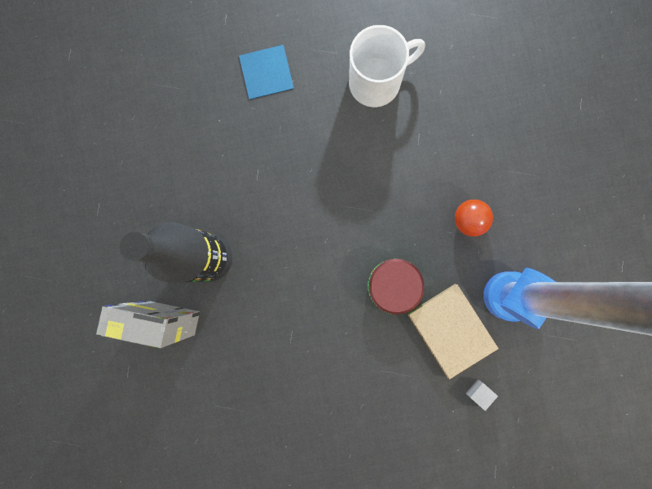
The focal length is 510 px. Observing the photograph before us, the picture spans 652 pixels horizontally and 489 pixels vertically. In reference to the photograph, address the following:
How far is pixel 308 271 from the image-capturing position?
32.37 inches

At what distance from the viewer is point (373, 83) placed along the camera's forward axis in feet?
2.420

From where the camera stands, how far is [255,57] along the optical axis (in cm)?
84.6

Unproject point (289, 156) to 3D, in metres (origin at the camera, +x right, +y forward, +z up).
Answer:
(-0.059, 0.836, 0.144)

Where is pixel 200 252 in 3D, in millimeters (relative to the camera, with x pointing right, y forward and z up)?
(-156, 642, -10)

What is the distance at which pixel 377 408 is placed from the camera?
2.640ft

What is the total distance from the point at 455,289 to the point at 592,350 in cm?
23.7

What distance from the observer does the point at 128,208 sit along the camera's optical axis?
83.8cm

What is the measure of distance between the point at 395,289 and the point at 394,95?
12.13 inches

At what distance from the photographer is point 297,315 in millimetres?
818

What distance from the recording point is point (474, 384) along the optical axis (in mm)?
798

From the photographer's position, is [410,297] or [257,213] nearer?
[410,297]

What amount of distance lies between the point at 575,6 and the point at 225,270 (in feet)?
2.328

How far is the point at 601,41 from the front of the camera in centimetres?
83.3

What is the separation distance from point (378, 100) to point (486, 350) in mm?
421

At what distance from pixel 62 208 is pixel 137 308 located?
261mm

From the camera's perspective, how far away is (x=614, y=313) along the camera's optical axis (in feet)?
1.464

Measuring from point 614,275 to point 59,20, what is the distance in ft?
3.276

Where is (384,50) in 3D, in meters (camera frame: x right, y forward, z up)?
(0.092, 0.808, 0.304)
